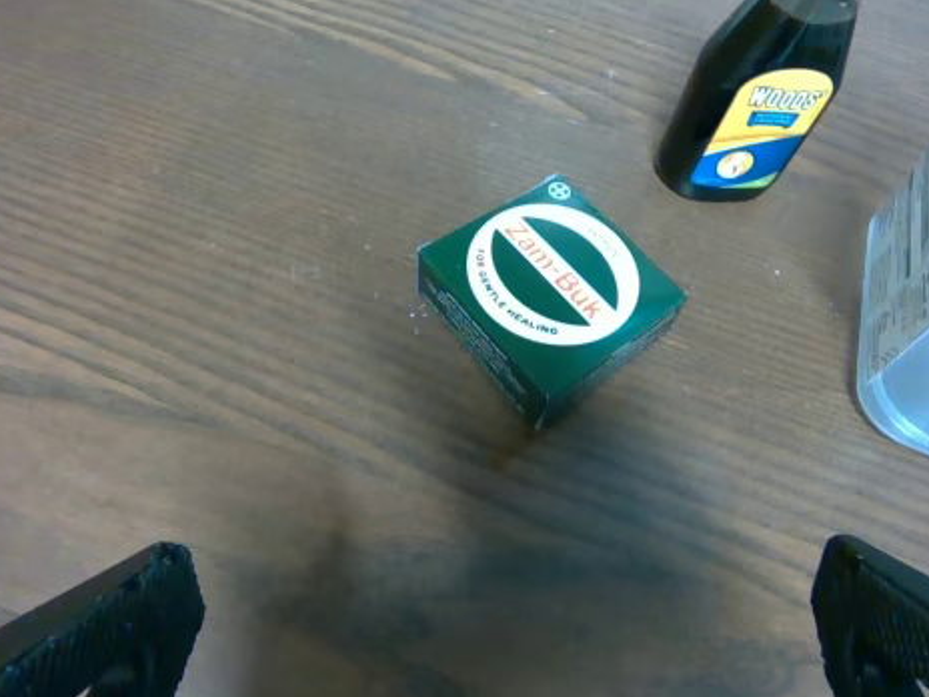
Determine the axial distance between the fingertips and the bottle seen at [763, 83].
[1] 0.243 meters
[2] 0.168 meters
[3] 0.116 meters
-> 2
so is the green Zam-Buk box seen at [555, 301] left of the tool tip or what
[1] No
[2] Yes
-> 1
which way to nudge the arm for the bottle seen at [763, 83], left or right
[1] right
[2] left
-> 1
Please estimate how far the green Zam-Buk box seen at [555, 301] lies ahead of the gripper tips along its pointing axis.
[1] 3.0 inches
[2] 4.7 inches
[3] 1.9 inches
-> 2
